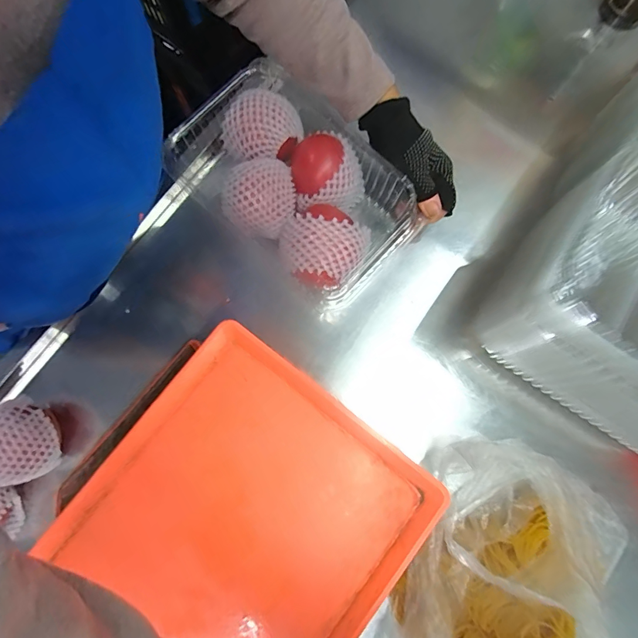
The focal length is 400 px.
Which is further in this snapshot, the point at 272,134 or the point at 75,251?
the point at 272,134

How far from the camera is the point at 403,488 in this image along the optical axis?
1.061ft

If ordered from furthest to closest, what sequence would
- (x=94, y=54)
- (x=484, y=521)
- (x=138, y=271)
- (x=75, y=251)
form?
(x=138, y=271)
(x=484, y=521)
(x=75, y=251)
(x=94, y=54)

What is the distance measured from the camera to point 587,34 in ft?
1.99

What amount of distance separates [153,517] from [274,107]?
1.362 feet

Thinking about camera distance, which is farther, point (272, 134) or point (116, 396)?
point (116, 396)

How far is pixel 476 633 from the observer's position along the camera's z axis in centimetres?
39.2

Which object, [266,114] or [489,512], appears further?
[266,114]

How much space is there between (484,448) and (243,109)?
0.42 metres

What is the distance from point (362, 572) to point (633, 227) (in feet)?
1.26

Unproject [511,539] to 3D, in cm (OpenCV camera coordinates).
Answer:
(18.7, 21.5, 38.9)

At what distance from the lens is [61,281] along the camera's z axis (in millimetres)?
252

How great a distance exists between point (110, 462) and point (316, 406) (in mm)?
174

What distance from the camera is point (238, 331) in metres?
0.34

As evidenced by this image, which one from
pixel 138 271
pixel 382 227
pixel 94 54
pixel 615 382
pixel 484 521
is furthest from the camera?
pixel 138 271

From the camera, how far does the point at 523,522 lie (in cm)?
38.9

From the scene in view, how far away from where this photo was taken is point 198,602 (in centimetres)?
30.9

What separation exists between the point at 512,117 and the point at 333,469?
89.2cm

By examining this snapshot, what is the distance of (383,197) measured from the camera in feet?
1.57

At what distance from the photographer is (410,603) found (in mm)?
375

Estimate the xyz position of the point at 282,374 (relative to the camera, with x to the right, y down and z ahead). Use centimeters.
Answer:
(-3.1, 4.7, 33.8)

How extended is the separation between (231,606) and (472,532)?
0.750 feet

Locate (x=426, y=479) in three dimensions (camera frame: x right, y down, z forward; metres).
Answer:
(0.086, 0.129, 0.320)
